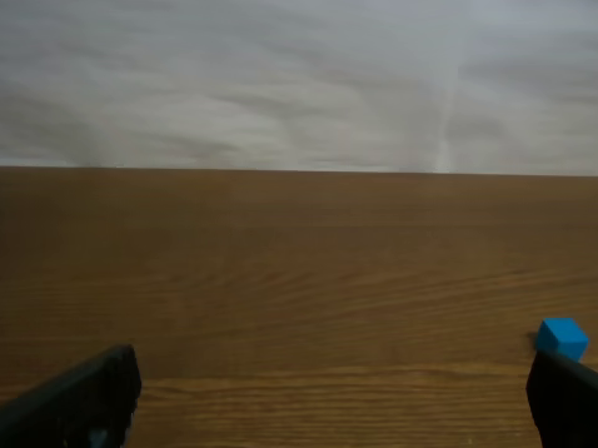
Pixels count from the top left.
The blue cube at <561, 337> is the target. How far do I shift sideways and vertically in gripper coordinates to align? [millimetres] right: 173; down: 150
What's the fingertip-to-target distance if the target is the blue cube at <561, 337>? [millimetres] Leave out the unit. 296
